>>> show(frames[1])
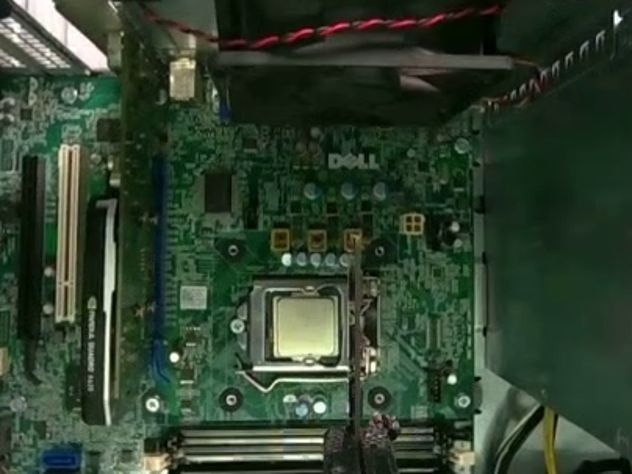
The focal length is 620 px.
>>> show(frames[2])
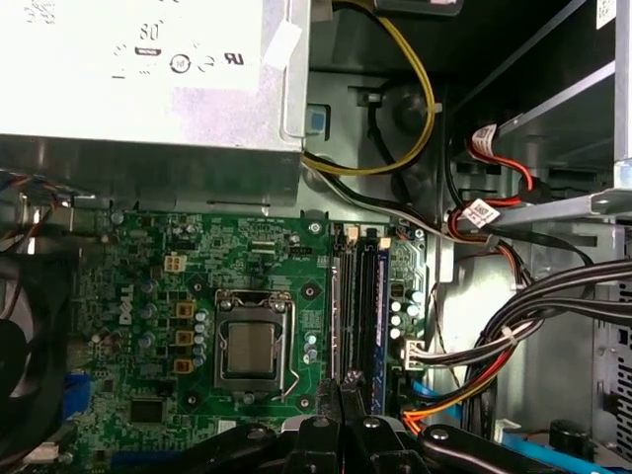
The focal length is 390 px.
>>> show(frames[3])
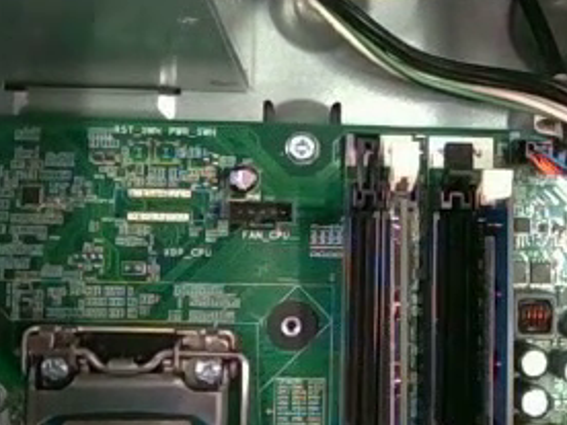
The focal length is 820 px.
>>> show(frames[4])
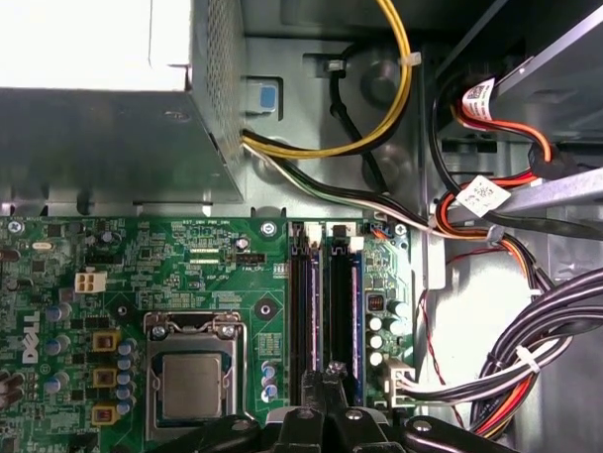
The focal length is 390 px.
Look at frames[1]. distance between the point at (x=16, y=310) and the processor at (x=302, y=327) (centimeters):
14
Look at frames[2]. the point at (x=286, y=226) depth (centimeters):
27
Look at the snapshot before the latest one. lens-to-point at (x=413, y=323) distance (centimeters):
20
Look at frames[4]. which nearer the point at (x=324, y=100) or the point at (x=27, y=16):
point at (x=27, y=16)
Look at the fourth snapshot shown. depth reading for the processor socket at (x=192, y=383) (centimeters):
20
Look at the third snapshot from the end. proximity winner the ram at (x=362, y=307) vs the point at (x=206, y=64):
point at (x=206, y=64)
